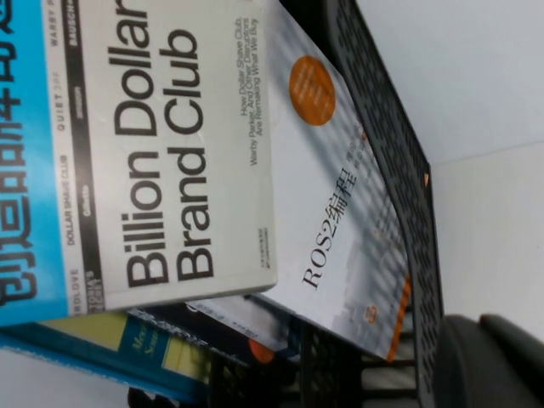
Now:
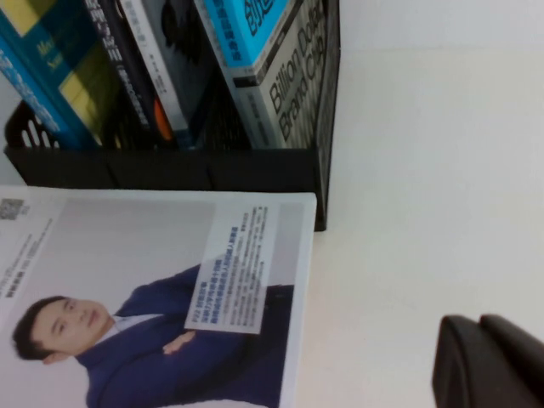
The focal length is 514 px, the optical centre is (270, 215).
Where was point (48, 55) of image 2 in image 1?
[144, 344]
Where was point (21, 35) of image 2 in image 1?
[115, 349]
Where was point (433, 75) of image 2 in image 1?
out of view
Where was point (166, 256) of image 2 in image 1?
out of view
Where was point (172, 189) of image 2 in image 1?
out of view
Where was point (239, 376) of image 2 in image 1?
out of view
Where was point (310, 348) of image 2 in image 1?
out of view
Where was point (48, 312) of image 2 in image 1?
out of view
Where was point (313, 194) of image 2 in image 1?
out of view
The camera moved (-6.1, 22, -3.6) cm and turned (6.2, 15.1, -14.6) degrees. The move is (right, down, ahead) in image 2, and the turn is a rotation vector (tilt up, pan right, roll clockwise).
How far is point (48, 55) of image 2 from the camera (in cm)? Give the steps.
In image 1: (144, 344)
Lens distortion: small
Corrected for the turn = (144, 344) rotated by (-6.2, -15.1, 14.6) degrees = (-62, 363)
Parallax in y = 363 - 55 = 308 px
Pixels from centre = 363 - 215 = 148 px
Depth = (focal length · move down - pixels from centre · move ahead) / parallax = (514 · 22 - 148 · (-3.6)) / 308 = (11308 - (-532.8)) / 308 = 11840.8 / 308 = 38.4 cm
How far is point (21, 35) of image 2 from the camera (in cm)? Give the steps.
In image 1: (115, 349)
Lens distortion: small
Corrected for the turn = (115, 349) rotated by (-6.2, -15.1, 14.6) degrees = (-101, 363)
Parallax in y = 363 - 35 = 328 px
Pixels from centre = 363 - 215 = 148 px
Depth = (focal length · move down - pixels from centre · move ahead) / parallax = (514 · 22 - 148 · (-3.6)) / 328 = (11308 - (-532.8)) / 328 = 11840.8 / 328 = 36.1 cm
